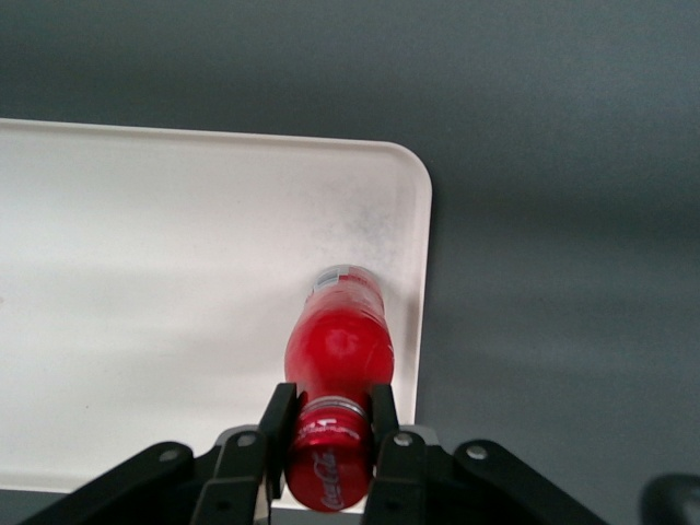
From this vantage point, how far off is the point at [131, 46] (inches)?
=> 11.6
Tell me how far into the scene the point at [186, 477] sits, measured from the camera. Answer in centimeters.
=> 10.2
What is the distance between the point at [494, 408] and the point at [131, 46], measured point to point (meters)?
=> 0.369
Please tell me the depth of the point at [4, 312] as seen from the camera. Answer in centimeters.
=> 30.7
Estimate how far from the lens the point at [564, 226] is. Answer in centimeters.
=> 30.1
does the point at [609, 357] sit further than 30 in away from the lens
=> No.
